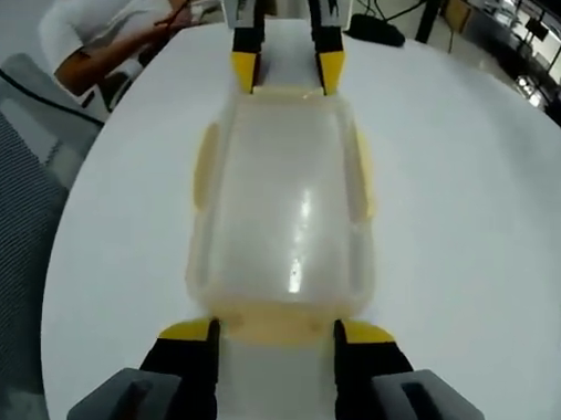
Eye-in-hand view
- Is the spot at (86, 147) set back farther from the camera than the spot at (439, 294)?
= yep
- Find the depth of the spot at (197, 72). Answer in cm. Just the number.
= 22.6
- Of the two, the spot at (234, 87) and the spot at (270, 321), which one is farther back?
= spot at (234, 87)
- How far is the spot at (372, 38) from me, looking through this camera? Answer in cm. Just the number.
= 26.0
